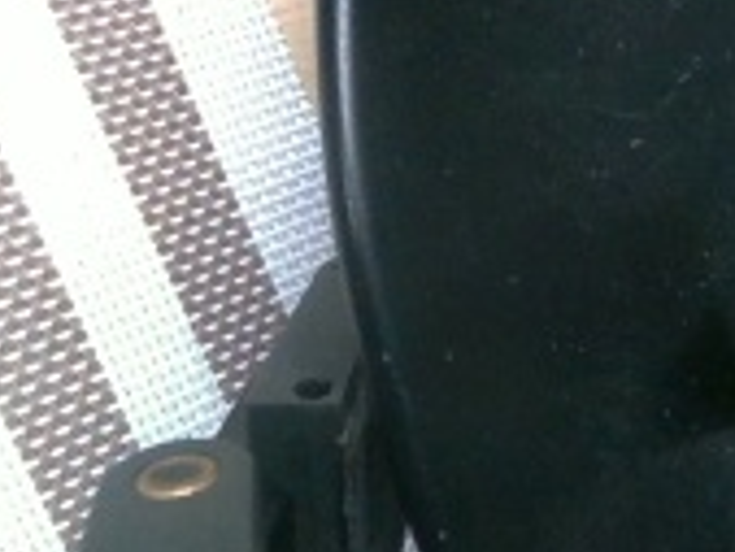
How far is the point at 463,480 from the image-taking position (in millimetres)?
81

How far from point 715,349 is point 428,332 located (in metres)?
0.039

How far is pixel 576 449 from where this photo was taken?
0.089 meters

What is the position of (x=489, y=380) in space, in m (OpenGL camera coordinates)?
(0.011, -0.009, -0.084)

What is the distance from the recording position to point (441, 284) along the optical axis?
0.082m

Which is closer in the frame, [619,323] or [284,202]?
[619,323]

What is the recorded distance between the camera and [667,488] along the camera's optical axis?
3.67 inches

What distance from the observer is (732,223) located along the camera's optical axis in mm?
107

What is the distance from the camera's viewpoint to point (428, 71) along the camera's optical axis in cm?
8.4

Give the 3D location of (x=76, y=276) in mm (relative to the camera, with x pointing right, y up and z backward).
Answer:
(-33, 0, -117)

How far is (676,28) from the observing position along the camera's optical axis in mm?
103

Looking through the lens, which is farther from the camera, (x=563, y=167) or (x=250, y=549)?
(x=563, y=167)

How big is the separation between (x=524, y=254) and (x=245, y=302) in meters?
0.046

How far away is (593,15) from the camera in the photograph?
9.5 cm

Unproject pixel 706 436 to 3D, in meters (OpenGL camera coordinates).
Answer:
(0.036, -0.017, -0.097)

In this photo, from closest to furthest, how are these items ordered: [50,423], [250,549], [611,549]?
[250,549]
[611,549]
[50,423]

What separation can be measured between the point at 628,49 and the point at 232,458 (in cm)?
5.9

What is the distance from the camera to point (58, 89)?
0.117m

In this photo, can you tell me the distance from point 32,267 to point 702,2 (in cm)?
8.4

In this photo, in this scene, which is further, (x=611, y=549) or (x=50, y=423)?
(x=50, y=423)

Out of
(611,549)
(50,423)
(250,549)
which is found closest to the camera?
(250,549)

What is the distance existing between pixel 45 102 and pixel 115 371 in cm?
3.3
